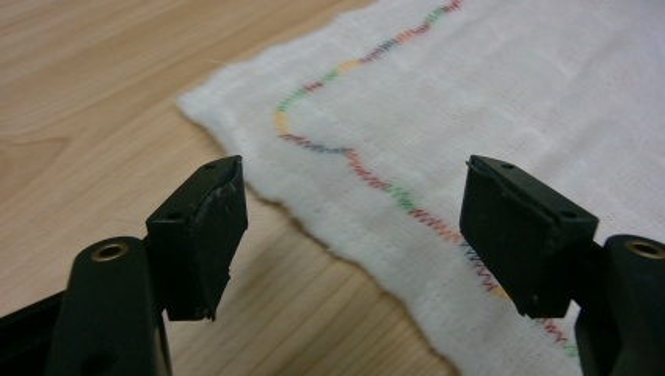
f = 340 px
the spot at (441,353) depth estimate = 11 cm.
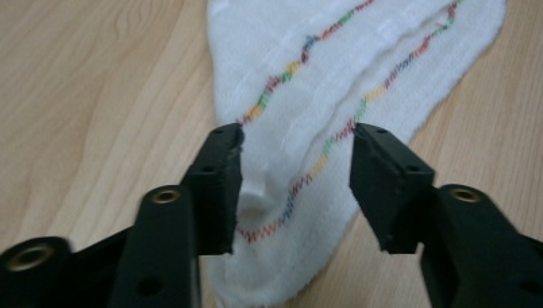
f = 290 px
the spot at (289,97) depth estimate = 15 cm.
